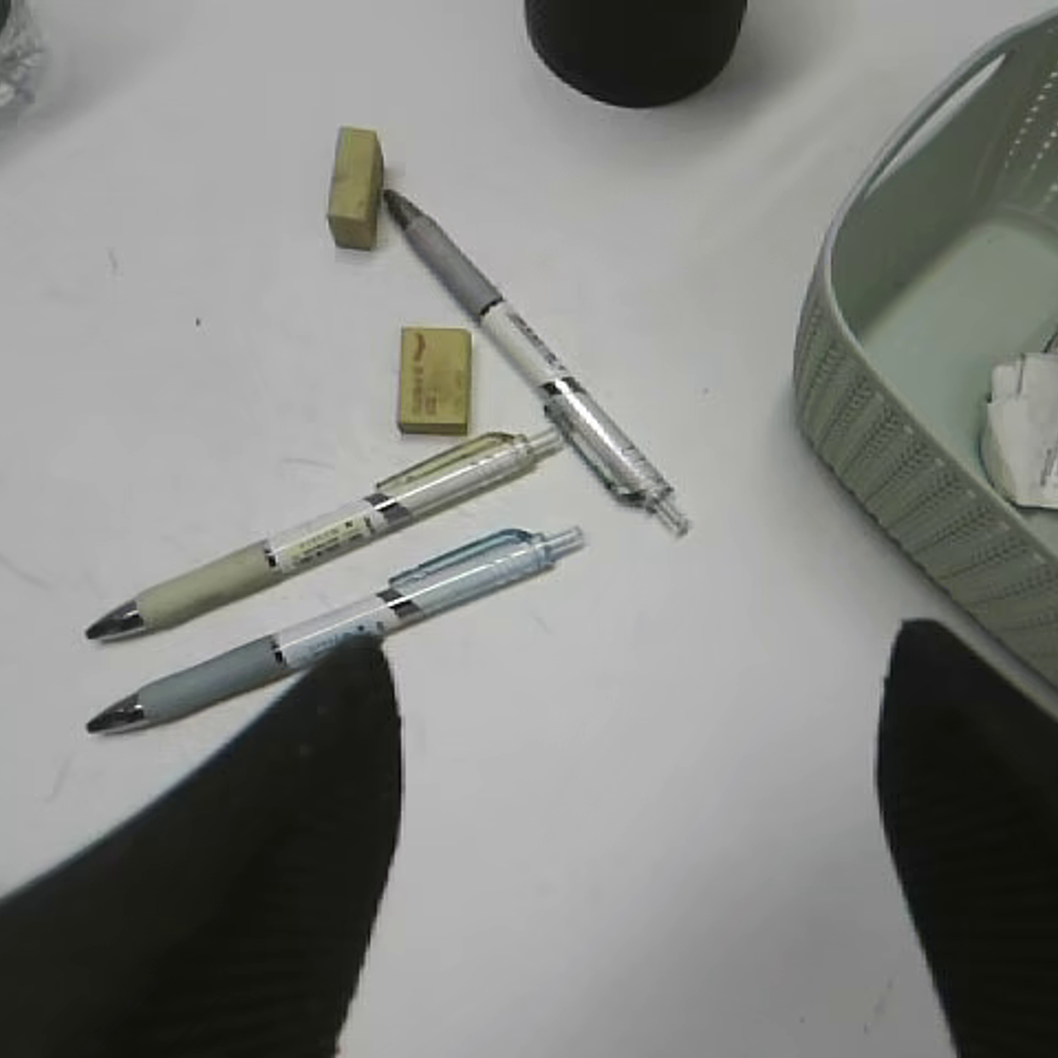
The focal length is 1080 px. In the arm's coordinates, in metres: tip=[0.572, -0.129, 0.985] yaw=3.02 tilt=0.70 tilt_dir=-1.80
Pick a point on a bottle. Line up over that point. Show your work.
Bottle: at (631, 54)
Going straight down, the gripper lands at: (570, 760)
Offset right in the image ≈ 0.016 m
Offset up in the image ≈ 0.224 m
Image right, in the arm's axes = (cos(yaw), sin(yaw)) = (cos(3.02), sin(3.02)) = (-0.993, 0.121)
Image up, in the arm's axes = (-sin(yaw), cos(yaw)) = (-0.121, -0.993)
Move = offset right · image right + offset up · image up = 0.016 · (-0.993, 0.121) + 0.224 · (-0.121, -0.993) = (-0.043, -0.220) m
Goal = tip + move = (0.572, -0.129) + (-0.043, -0.220) = (0.529, -0.349) m
Length of the move = √((-0.043)² + (-0.220)²) = 0.224 m
Lined up before moving (within 0.02 m)? 0.224 ≥ 0.02, so no
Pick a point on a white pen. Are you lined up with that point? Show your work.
White pen: at (488, 461)
Going straight down, the gripper lands at: (570, 760)
Offset right in the image ≈ -0.027 m
Offset up in the image ≈ 0.088 m
Image right, in the arm's axes = (cos(yaw), sin(yaw)) = (cos(3.02), sin(3.02)) = (-0.993, 0.121)
Image up, in the arm's axes = (-sin(yaw), cos(yaw)) = (-0.121, -0.993)
Move = offset right · image right + offset up · image up = -0.027 · (-0.993, 0.121) + 0.088 · (-0.121, -0.993) = (0.016, -0.091) m
Goal = tip + move = (0.572, -0.129) + (0.016, -0.091) = (0.588, -0.220) m
Length of the move = √(0.016² + (-0.091)²) = 0.092 m
Lined up (within 0.02 m)? 0.092 ≥ 0.02, so no
